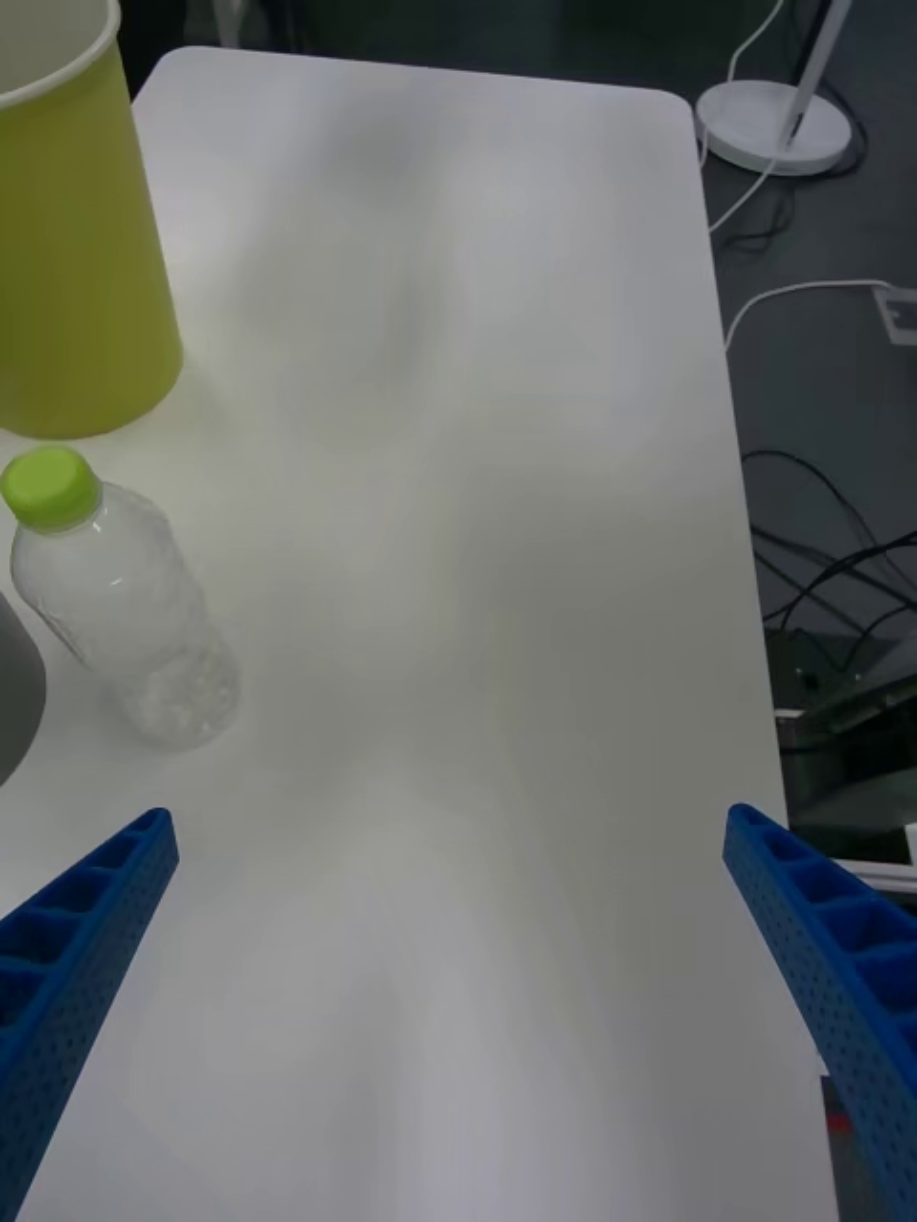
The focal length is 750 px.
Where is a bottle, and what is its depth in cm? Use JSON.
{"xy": [123, 611], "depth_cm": 30.9}
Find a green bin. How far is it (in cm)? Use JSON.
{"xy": [65, 247], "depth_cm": 43.3}
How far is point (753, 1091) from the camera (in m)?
0.359
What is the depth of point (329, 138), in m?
0.773
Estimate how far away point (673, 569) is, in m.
0.513
